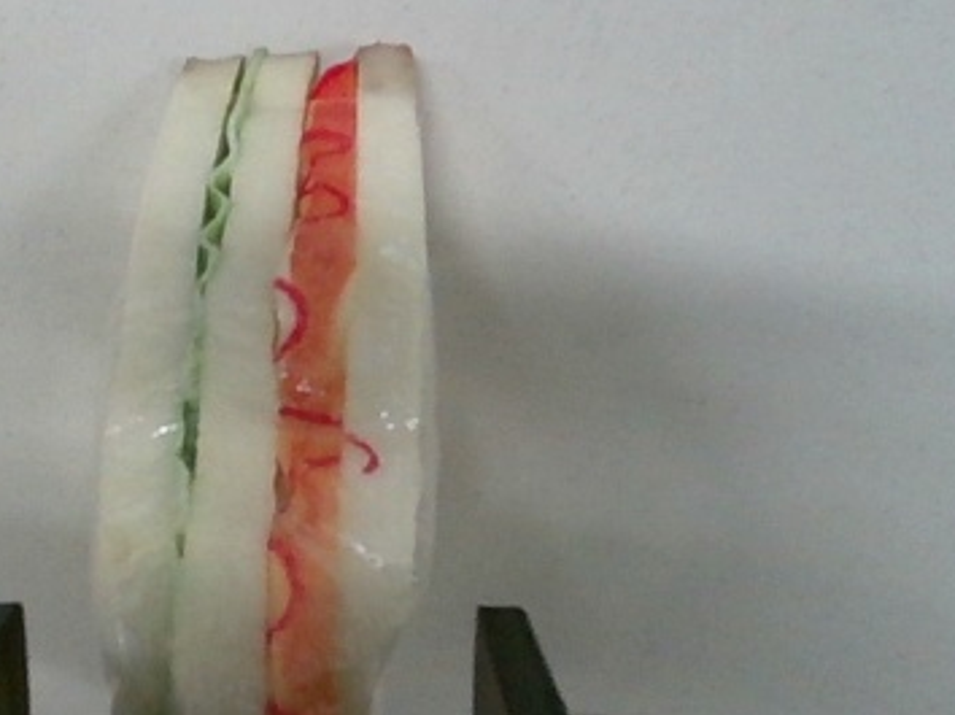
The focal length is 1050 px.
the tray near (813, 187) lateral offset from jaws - Right by 11.0 cm.
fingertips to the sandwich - Right by 0.4 cm / up by 3.6 cm / back by 0.5 cm.
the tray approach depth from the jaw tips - 6.0 cm.
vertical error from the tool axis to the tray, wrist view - Up by 6.8 cm.
